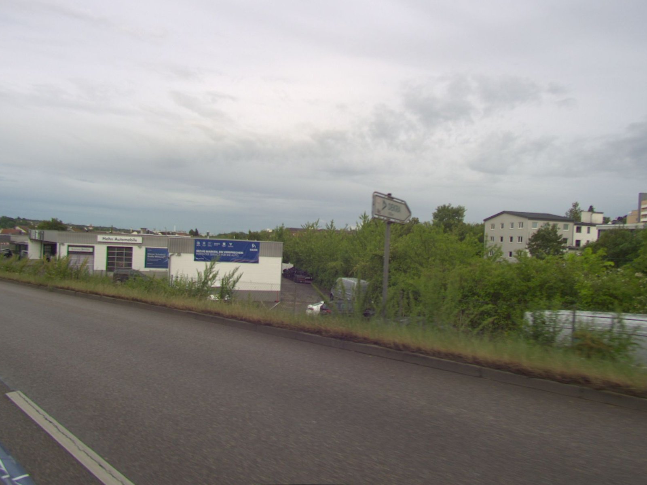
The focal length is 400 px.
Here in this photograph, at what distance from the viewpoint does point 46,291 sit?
48.7 ft

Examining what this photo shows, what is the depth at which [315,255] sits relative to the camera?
57530 millimetres

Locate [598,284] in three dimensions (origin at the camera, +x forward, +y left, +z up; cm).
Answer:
(1614, -1069, -158)

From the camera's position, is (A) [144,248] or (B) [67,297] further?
(A) [144,248]

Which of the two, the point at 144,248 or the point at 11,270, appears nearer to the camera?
the point at 11,270

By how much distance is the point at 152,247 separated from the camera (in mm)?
51701

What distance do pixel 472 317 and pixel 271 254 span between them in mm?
21908

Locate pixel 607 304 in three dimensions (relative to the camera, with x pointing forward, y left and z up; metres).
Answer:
(15.27, -10.42, -2.23)

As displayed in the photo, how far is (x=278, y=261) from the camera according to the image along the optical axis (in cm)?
3868

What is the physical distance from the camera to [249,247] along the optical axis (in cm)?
3788

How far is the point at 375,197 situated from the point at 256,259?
32190 millimetres

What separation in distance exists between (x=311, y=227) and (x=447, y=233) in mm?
38962

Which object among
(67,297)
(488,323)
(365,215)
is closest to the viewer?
(67,297)

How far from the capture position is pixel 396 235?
38.0m

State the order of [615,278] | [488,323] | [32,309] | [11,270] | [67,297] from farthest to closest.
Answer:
1. [11,270]
2. [488,323]
3. [615,278]
4. [67,297]
5. [32,309]

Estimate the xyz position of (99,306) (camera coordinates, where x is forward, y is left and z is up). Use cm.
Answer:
(1070, 606, -169)

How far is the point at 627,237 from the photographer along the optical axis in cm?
5158

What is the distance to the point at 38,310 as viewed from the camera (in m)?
9.91

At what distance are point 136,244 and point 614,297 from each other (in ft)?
164

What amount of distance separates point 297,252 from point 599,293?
50.4 metres

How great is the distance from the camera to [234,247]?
123 ft

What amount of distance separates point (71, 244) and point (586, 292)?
53.3m

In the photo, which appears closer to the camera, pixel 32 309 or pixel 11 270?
pixel 32 309
